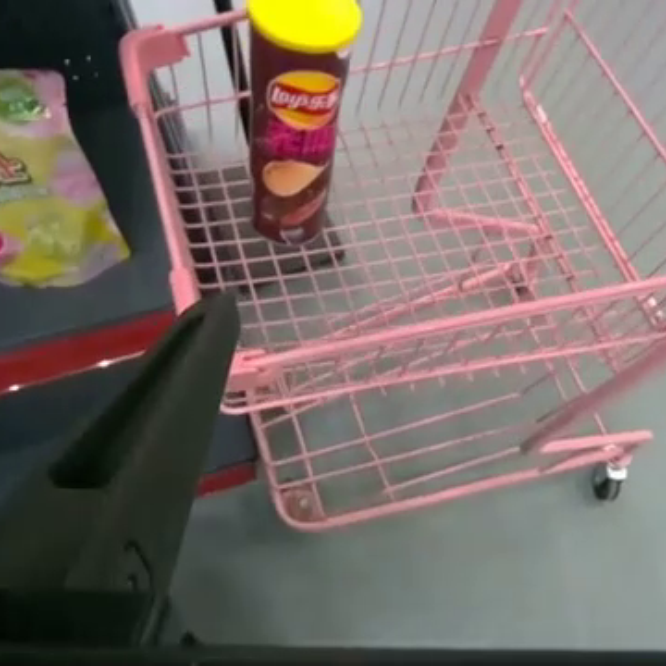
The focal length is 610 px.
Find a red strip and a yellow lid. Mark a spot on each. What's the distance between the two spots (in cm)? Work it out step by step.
Red strip: at (228, 478), depth ~ 95.0 cm
Yellow lid: at (298, 34), depth ~ 35.9 cm
Difference in the image plane ~ 46.0 cm
Depth difference = 95.0 - 35.9 = 59.1 cm
Total distance = sqrt(difference in the image plane**2 + depth difference**2) = sqrt(46.0**2 + 59.1**2) = 74.9 cm
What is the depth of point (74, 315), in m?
0.59
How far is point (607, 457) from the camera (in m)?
1.02
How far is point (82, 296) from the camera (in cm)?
59.8
